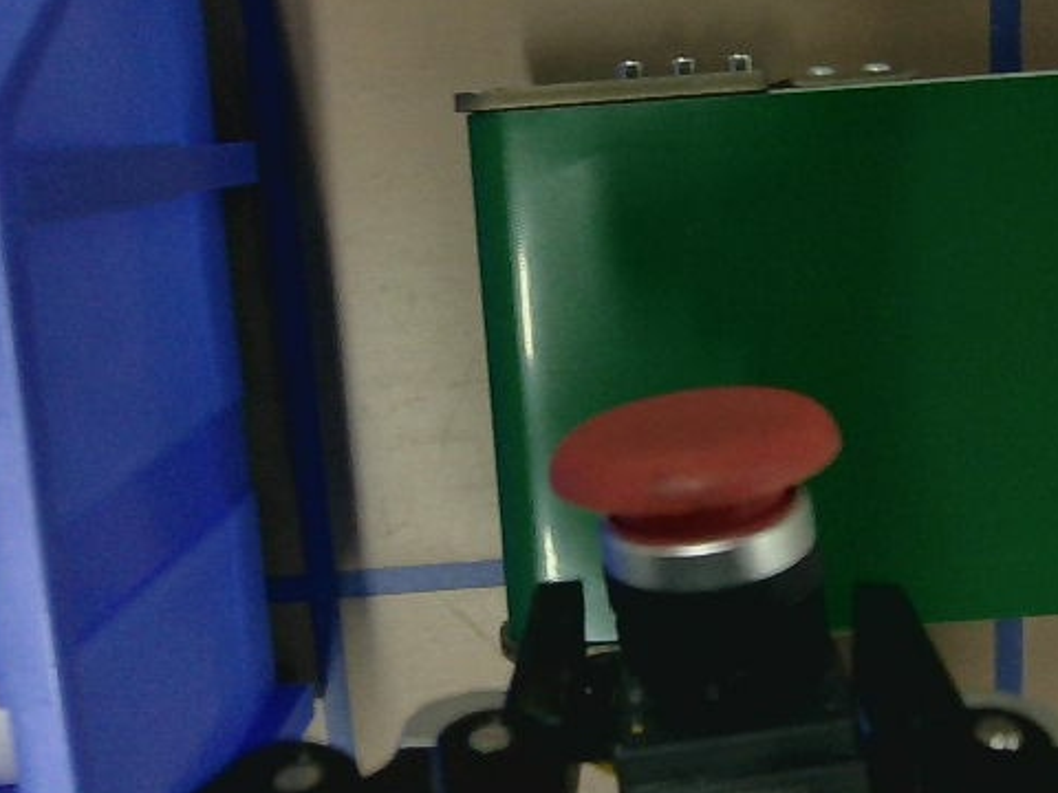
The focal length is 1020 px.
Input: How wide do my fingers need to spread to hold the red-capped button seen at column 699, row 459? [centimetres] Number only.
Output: 4
